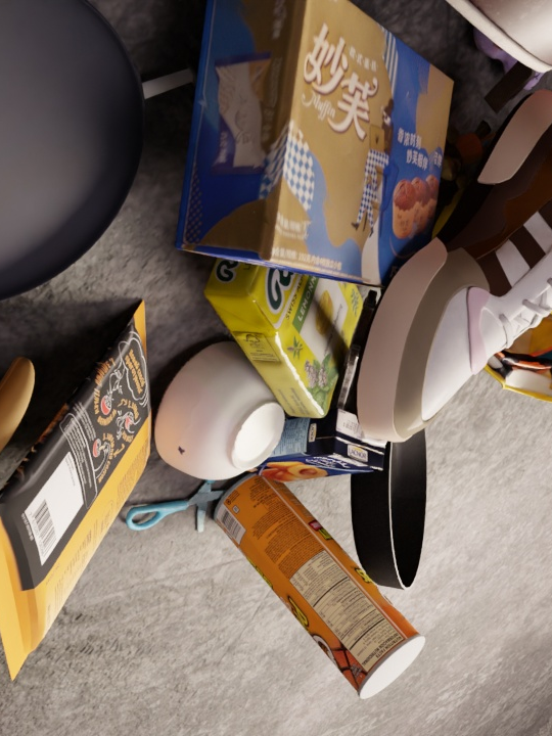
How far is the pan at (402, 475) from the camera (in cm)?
87.5
